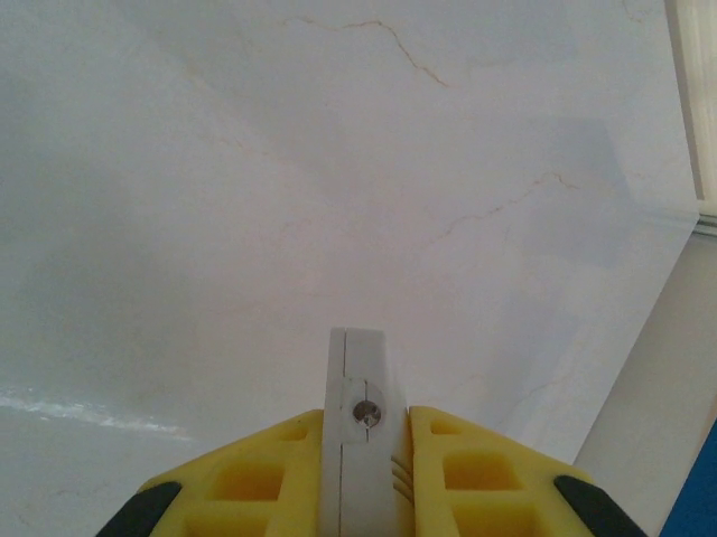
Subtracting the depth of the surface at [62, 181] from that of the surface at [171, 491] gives -12 centimetres.
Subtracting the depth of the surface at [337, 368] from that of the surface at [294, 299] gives 19 centimetres.
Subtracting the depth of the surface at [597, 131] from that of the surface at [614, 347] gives 22 centimetres.
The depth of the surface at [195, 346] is 24 centimetres.
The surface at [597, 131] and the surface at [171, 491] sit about 50 centimetres from each other.
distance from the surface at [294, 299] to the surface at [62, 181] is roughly 14 centimetres
